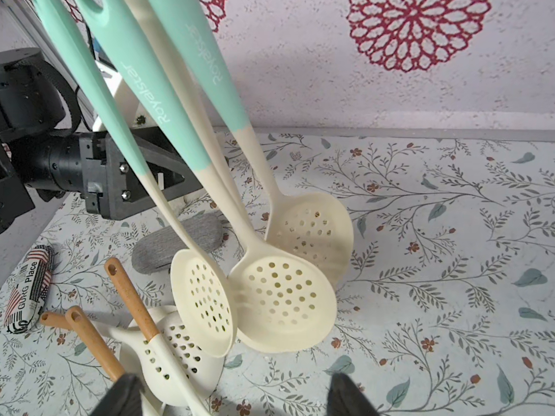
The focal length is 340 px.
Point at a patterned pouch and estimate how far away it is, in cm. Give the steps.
Pixel: (27, 291)
Edge pixels: (16, 333), (43, 245)
Size in pixels = √((43 − 16)² + (333 − 245)²) = 92 px
Real size ≈ 15.6 cm
Depth = focal length × real size ÷ size in pixels = 340 × 15.6 ÷ 92 = 57.7 cm
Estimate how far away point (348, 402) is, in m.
0.081
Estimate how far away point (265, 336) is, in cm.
32.9
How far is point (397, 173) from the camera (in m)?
0.520
